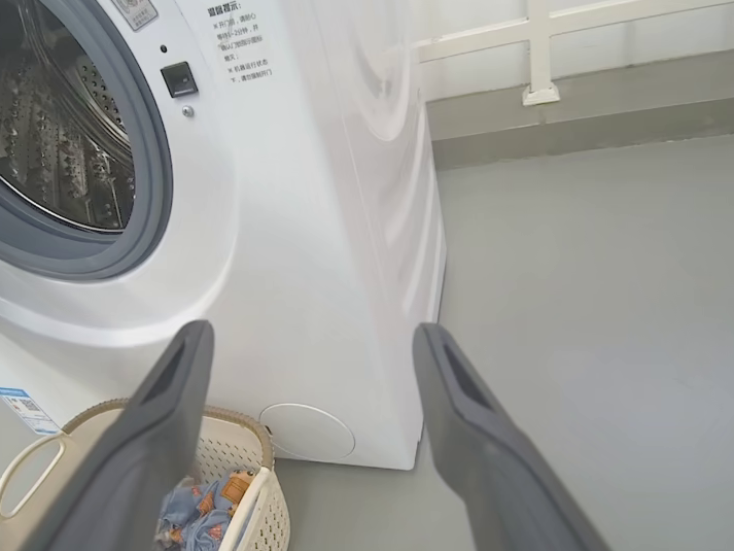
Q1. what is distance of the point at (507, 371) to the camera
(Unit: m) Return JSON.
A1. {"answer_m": 0.690}

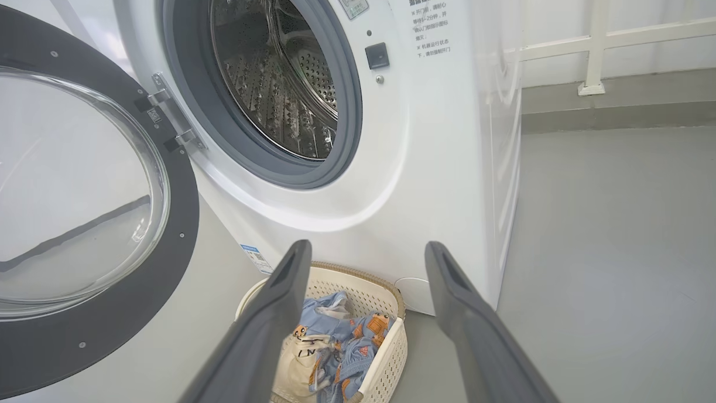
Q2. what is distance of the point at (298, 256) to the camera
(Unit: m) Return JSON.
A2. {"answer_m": 0.094}

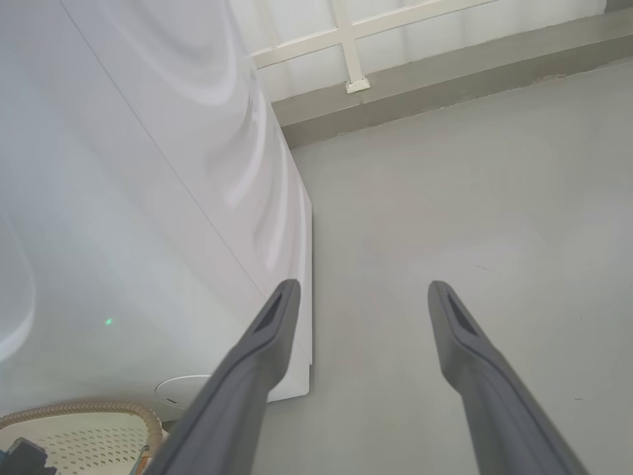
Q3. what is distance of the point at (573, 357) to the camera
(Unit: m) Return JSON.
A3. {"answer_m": 0.355}

